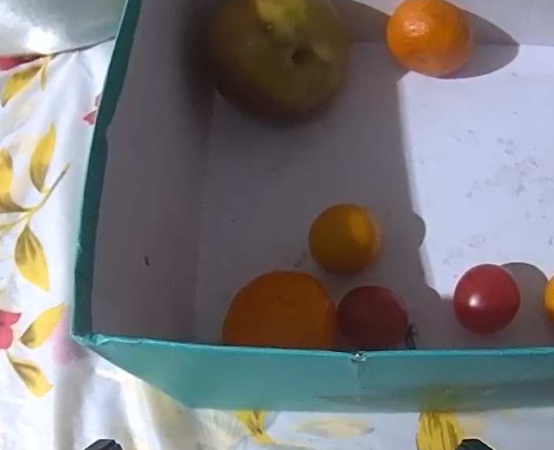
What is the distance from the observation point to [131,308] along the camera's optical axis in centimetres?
19.7

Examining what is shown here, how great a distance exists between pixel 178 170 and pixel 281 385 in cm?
11.5

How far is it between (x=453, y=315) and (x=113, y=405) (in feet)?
0.51

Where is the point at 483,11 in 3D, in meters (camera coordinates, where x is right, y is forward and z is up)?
(0.108, 0.288, 0.116)

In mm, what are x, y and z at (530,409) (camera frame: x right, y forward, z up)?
(107, 224, -75)

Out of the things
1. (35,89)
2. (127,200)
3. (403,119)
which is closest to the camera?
(127,200)

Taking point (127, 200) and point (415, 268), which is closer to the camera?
point (127, 200)

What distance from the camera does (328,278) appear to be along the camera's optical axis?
0.856 ft

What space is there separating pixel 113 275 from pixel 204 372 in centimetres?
4.4

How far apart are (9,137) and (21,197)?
1.92 inches

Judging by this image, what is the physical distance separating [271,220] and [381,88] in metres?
0.09

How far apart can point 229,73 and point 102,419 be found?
0.546 ft

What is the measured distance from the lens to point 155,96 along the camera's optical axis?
23.2 centimetres

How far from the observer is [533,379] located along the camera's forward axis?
159 millimetres

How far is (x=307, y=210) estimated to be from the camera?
0.28 meters

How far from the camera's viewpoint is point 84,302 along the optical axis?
161 millimetres

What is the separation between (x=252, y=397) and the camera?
0.690ft

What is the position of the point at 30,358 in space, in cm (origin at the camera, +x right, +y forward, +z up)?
(-12.2, 26.8, -6.3)

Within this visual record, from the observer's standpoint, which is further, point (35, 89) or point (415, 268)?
point (35, 89)

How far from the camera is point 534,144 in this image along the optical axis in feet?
0.91

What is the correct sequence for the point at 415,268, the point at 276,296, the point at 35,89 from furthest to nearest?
the point at 35,89
the point at 415,268
the point at 276,296

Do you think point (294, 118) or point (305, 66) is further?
point (294, 118)

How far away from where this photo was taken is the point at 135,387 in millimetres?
252
